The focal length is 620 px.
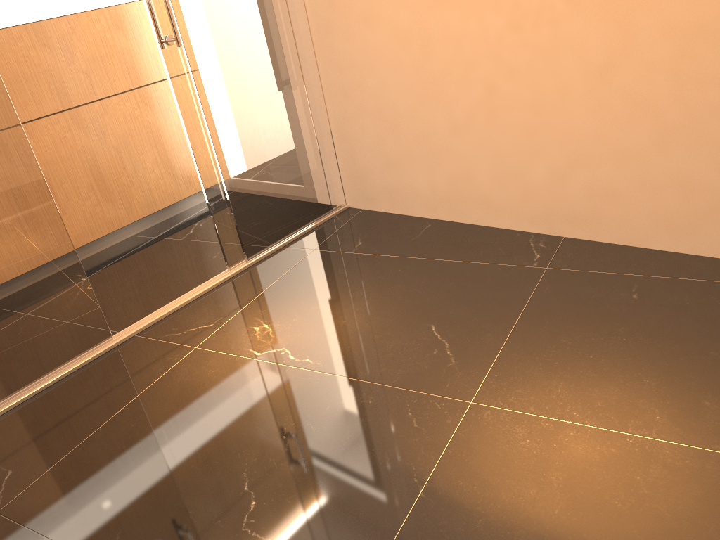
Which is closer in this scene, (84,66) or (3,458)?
(3,458)

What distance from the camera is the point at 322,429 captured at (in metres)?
2.19

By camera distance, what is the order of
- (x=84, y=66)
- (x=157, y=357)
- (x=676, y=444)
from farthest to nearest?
(x=84, y=66)
(x=157, y=357)
(x=676, y=444)

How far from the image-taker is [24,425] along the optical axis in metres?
2.55

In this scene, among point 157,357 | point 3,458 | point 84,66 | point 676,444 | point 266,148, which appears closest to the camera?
point 676,444

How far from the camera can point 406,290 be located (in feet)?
9.76

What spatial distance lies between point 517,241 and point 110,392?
2.07 meters

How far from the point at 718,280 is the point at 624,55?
3.29 ft

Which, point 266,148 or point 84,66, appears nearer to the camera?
point 266,148

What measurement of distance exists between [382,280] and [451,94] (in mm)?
1029

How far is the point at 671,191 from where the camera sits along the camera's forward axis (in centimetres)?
272

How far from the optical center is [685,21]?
239 cm

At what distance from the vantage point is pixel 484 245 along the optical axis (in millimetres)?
3248

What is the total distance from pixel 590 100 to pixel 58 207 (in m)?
3.16

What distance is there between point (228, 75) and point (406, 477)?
2273 millimetres

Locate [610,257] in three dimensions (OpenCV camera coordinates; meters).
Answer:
(1.16, -0.06, 2.89)

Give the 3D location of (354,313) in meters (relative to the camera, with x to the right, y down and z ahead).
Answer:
(-0.02, 0.20, 2.87)

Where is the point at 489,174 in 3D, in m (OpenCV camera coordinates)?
(0.68, -0.50, 3.28)

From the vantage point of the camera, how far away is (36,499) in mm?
2146

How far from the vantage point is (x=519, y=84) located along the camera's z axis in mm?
2943

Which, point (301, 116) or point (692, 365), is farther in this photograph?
point (301, 116)

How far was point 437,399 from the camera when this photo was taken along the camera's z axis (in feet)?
7.31

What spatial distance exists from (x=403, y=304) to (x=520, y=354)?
0.66 meters
